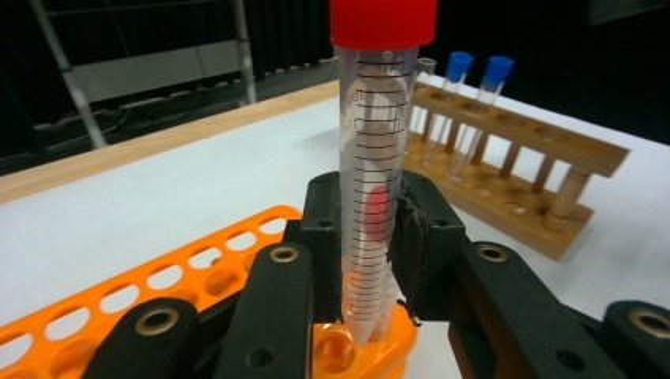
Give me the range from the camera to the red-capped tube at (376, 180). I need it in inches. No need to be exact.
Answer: 3 in
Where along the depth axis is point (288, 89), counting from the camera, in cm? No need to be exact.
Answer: 227 cm
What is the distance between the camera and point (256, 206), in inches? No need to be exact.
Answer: 12 in
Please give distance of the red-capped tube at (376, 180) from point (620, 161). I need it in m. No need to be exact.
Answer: 0.23 m
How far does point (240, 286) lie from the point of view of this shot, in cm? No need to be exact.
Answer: 18 cm
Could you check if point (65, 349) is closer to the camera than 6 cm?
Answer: Nope
